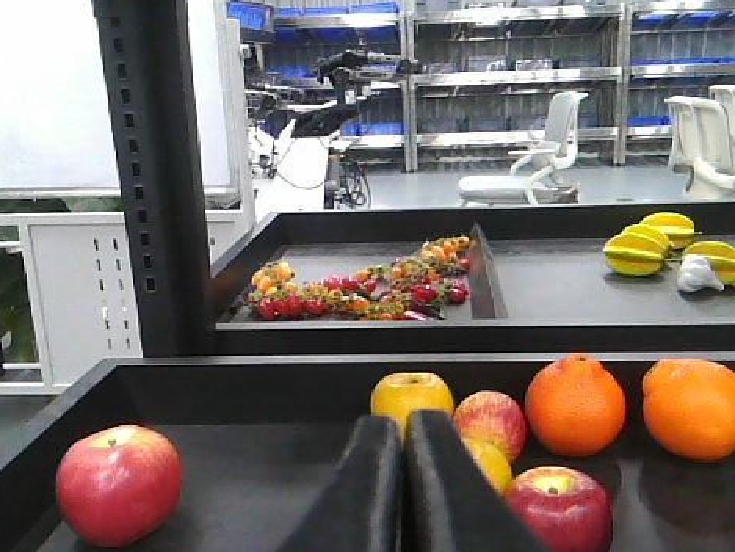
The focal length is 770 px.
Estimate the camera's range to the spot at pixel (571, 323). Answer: Approximately 890 mm.
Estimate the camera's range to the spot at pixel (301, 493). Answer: Approximately 695 mm.
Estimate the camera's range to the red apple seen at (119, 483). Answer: Approximately 596 mm.
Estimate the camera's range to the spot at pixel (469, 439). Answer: Approximately 624 mm.
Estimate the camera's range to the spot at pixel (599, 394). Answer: Approximately 707 mm.
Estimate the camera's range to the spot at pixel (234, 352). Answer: Approximately 932 mm.
